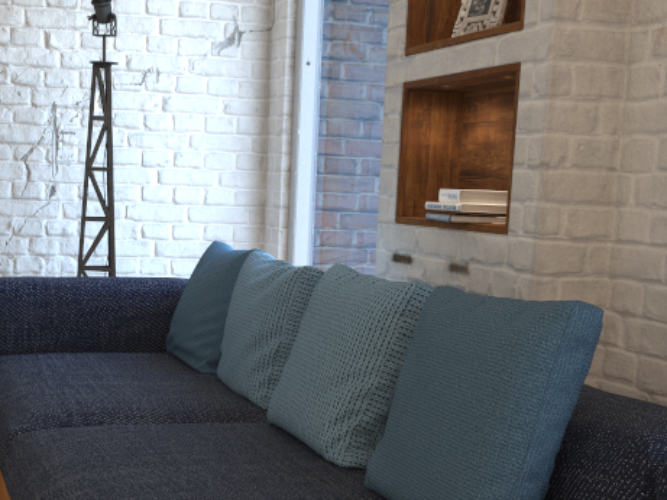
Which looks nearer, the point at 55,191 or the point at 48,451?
the point at 48,451

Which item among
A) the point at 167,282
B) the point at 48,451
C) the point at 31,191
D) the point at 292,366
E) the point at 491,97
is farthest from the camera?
the point at 31,191

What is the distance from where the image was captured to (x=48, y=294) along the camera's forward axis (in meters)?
4.14

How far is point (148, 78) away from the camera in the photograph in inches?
205

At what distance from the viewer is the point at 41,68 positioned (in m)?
5.08

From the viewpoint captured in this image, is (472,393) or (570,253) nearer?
(472,393)

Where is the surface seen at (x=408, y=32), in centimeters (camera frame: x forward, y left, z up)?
(347, -20, 57)

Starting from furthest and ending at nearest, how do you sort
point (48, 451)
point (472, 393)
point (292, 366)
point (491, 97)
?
point (491, 97) > point (292, 366) > point (48, 451) > point (472, 393)

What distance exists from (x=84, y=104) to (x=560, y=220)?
9.40 ft

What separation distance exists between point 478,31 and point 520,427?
1516 mm

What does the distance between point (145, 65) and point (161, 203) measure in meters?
0.55

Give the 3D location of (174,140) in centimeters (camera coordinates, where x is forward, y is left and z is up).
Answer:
(527, 66, 44)

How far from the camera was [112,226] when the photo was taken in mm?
4779

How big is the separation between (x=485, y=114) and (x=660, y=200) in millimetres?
863

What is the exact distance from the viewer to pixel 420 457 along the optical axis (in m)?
2.10

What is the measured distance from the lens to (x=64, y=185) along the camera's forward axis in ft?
16.8

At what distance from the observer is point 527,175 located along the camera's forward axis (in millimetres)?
2785

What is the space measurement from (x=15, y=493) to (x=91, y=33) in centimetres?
290

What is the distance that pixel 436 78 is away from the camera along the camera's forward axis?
10.8ft

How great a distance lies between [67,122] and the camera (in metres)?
5.12

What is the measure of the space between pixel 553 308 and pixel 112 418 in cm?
144

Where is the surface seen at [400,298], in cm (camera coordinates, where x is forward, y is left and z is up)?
(255, -13, -10)
